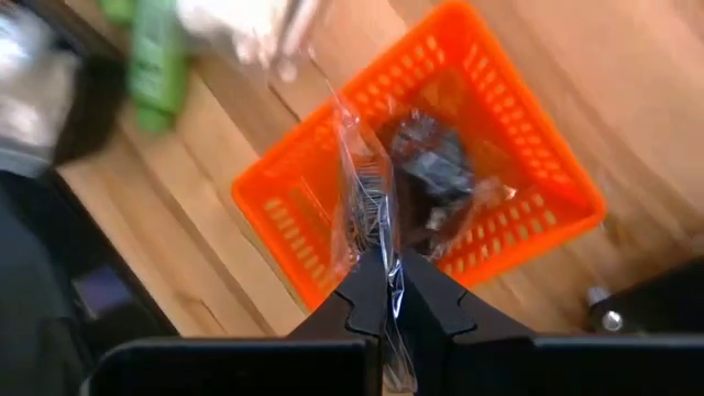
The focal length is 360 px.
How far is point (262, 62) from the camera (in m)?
0.209
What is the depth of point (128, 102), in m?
0.278
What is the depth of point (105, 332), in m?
0.579
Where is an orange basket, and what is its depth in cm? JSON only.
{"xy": [284, 190], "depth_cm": 21.0}
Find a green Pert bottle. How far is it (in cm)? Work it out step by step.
Position in the image: (157, 66)
Opposite edges: (130, 66), (186, 66)
Apparent size = 186 - 130 = 56 px
Actual size ≈ 3.7 cm
Depth = focal length * actual size / apparent size = 360 * 3.7 / 56 = 23.8 cm
